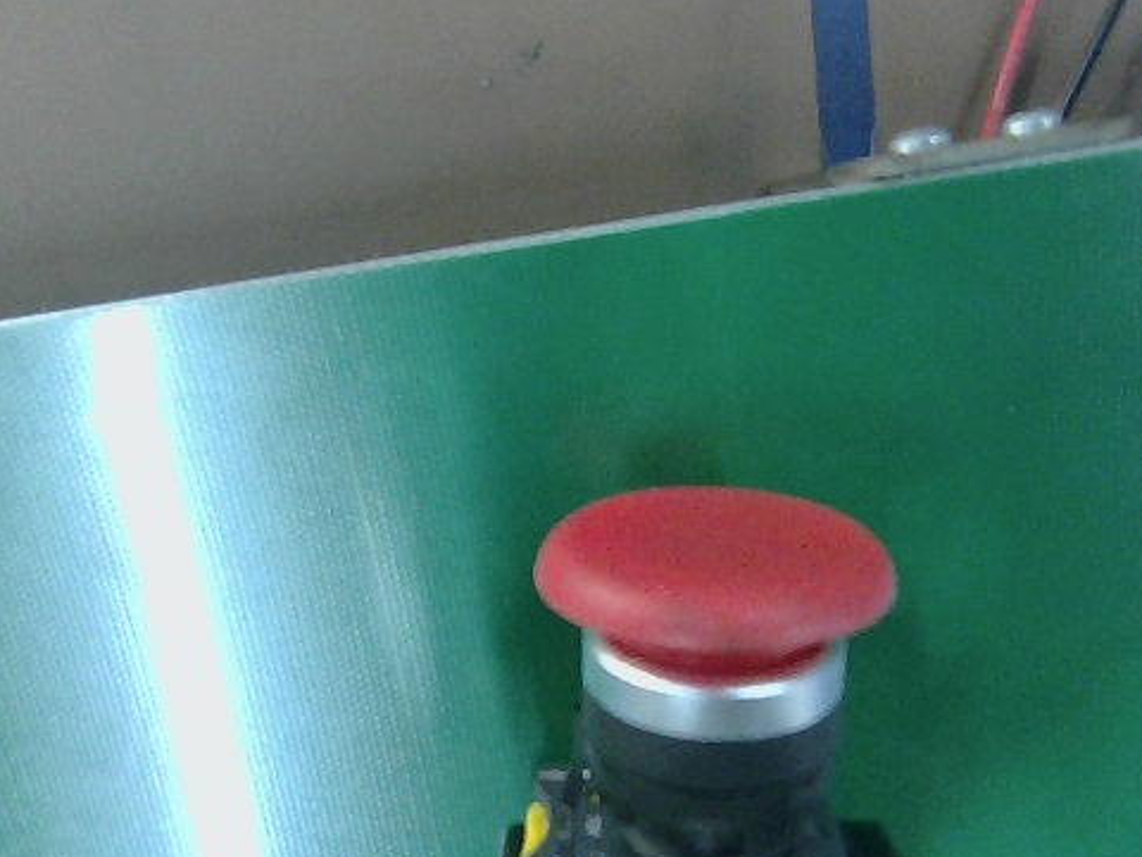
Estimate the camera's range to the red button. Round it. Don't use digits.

Twelve centimetres.

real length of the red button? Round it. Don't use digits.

Four centimetres.

